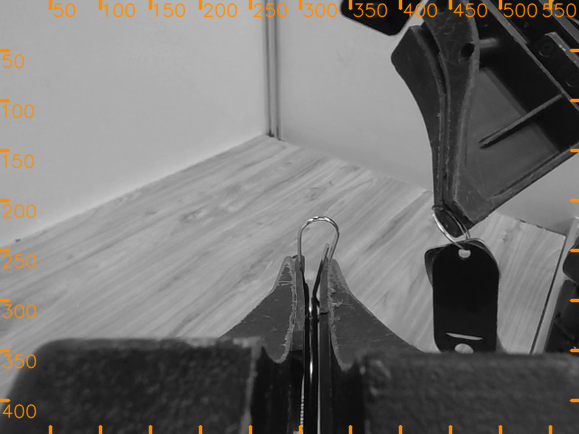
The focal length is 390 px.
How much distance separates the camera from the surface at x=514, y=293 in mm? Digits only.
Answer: 536
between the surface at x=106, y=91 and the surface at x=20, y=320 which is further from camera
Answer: surface at x=106, y=91
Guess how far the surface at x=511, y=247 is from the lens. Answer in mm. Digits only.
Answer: 625
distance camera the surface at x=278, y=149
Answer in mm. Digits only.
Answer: 943
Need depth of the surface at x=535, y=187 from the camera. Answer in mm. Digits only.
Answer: 720
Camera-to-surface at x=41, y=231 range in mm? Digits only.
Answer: 672
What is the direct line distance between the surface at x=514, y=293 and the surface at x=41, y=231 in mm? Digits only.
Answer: 750
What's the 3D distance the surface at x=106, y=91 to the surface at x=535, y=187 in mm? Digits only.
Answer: 805
